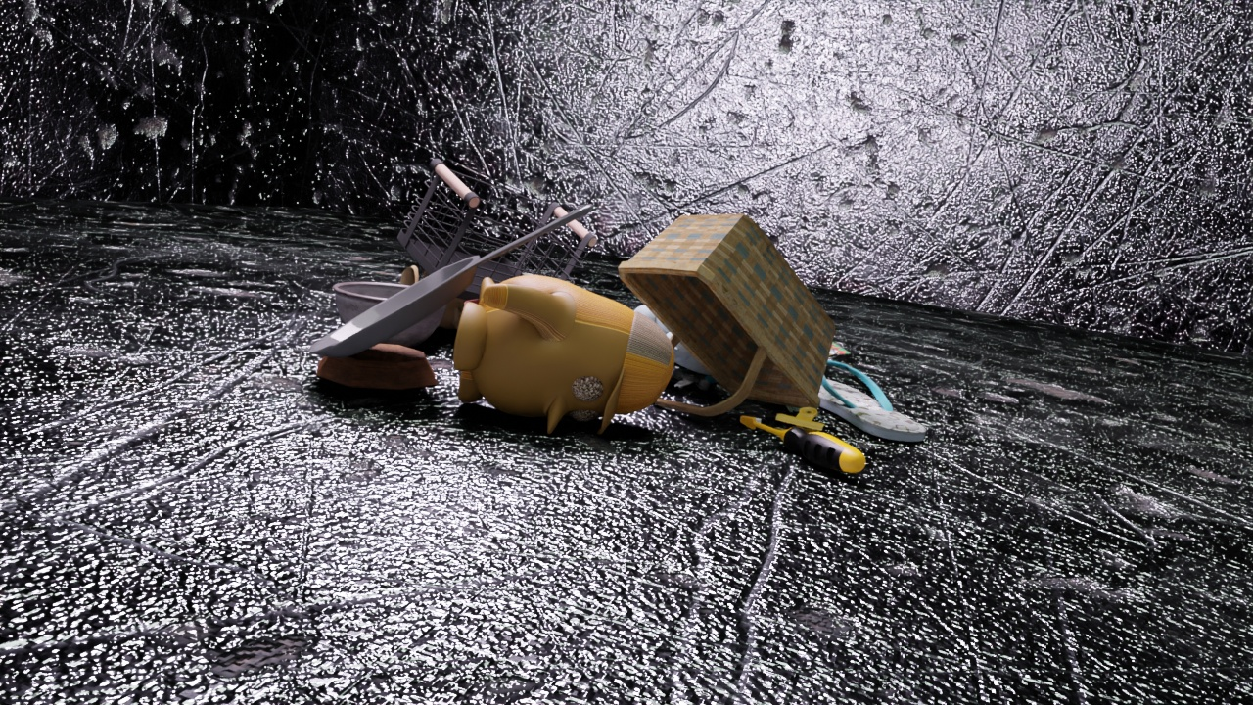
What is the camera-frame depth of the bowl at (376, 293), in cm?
114.8
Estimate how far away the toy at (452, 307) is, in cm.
129.5
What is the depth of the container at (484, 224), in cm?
125.8
